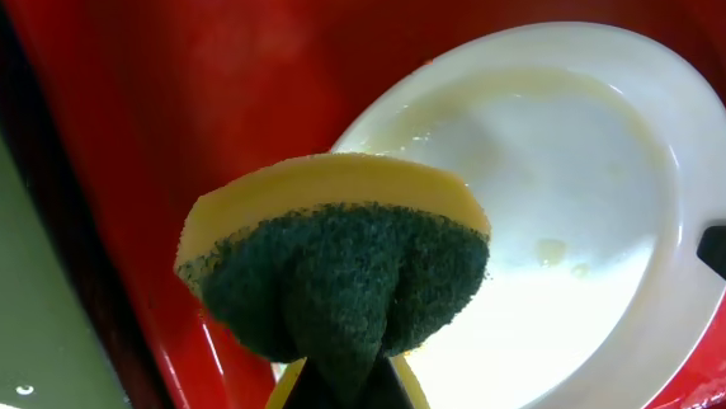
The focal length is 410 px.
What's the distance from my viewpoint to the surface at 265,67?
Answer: 124 mm
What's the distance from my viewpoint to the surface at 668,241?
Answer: 180 mm
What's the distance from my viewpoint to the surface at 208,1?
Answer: 115 mm
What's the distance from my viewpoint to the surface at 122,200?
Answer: 122 mm
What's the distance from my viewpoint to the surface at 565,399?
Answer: 195 mm
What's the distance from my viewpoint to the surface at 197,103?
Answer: 122 mm
